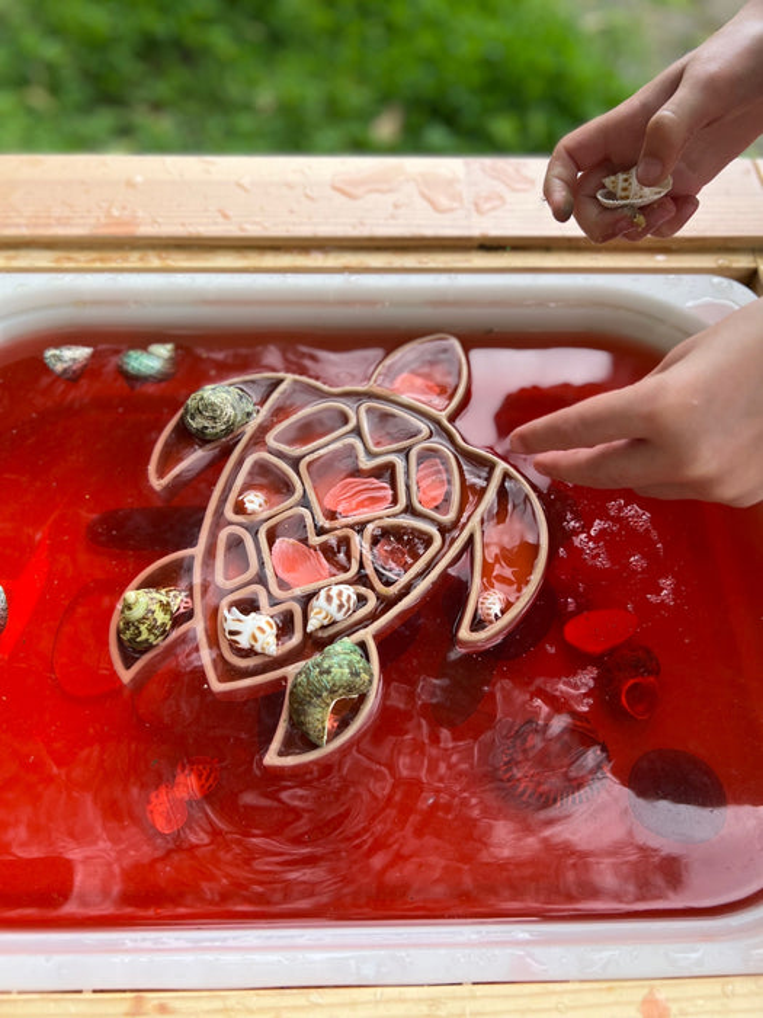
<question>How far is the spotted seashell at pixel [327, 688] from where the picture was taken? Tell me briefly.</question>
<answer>Roughly 58.0 cm from the viewpoint.</answer>
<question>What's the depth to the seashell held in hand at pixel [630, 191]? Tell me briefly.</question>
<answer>Estimated at 62.3 cm.</answer>
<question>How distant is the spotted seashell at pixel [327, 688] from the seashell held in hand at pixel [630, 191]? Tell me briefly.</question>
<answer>The distance is about 27.9 cm.</answer>
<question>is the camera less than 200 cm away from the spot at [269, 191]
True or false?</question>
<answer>true</answer>
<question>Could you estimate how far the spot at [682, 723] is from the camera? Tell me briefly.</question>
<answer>It's roughly 62.8 cm from the lens.</answer>
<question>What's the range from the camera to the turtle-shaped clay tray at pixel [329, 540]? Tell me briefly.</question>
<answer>About 62.9 cm.</answer>
